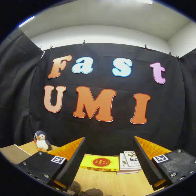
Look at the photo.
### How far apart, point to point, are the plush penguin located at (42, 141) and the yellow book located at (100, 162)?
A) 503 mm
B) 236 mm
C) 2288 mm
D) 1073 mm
A

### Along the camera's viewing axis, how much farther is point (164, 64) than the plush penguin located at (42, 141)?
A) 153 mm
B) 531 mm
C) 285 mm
A

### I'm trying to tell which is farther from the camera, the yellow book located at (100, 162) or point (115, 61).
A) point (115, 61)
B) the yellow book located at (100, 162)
A

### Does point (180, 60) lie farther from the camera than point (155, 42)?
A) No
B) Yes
A

